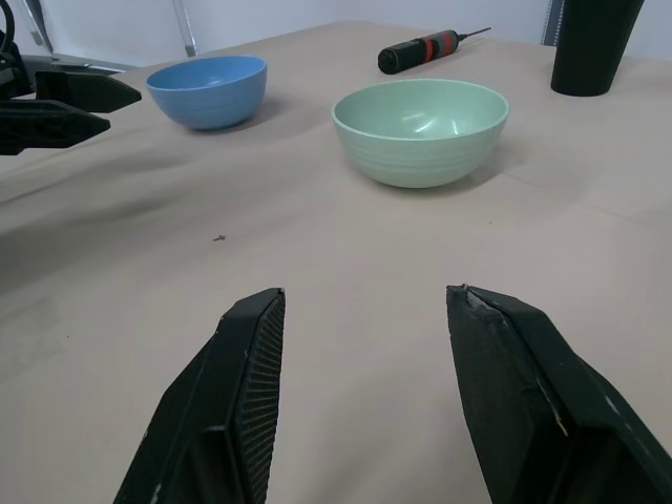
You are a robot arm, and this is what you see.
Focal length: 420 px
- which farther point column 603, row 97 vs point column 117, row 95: point column 603, row 97
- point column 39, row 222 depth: 33.4 cm
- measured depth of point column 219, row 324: 7.5 cm
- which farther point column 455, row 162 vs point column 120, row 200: point column 120, row 200
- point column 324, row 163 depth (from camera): 36.4 cm
